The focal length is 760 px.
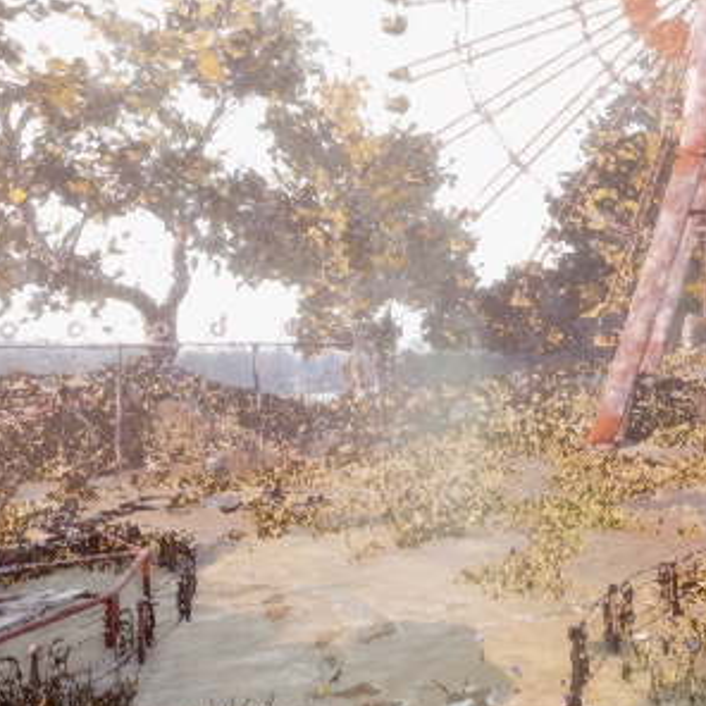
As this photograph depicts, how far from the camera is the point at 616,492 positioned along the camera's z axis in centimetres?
2596

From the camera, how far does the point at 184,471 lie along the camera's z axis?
41.4 m

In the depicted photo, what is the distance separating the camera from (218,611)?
15202 mm

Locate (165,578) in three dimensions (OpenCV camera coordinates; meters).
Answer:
(-3.86, 4.84, 18.04)

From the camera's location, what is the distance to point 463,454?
1327 inches

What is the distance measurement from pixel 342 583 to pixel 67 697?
594 centimetres

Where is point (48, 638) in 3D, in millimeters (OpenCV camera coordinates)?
(-5100, 4905, 14905)

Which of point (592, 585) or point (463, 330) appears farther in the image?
point (463, 330)

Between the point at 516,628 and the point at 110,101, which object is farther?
the point at 110,101

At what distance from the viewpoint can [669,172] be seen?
53.9 metres

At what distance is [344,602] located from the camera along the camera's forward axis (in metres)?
14.9

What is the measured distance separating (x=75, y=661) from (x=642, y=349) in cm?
3171

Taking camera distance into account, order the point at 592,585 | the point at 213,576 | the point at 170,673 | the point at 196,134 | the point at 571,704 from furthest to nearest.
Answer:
the point at 196,134 → the point at 213,576 → the point at 592,585 → the point at 170,673 → the point at 571,704

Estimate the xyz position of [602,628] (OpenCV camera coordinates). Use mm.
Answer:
(4079, 4415, 12116)

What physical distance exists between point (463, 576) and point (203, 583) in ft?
18.6

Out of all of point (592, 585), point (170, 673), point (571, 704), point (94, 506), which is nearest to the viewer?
point (571, 704)

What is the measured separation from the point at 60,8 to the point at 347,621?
3305 cm

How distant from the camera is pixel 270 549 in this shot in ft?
63.8

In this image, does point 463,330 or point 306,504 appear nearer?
point 306,504

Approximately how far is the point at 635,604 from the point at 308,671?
18.8 ft

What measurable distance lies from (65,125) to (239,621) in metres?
32.2

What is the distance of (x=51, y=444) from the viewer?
41.2m

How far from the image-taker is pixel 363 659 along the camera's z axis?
11951mm
